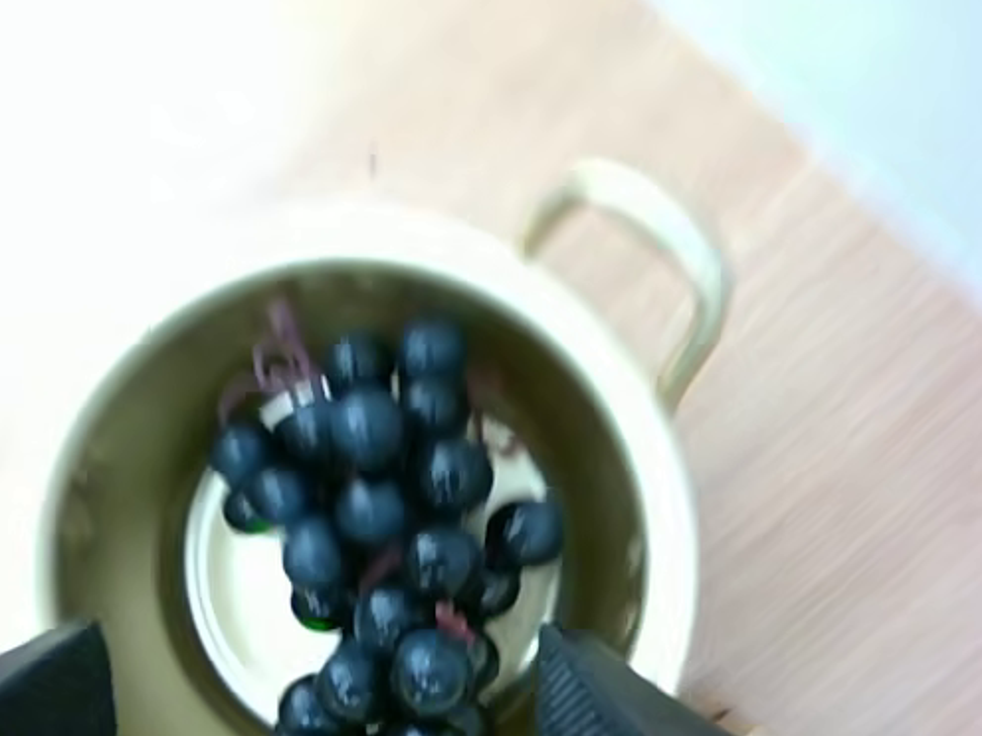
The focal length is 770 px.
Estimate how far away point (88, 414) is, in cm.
19.4
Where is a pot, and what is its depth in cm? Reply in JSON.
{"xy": [141, 556], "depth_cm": 22.3}
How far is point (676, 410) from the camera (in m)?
0.247
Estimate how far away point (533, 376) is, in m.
0.195
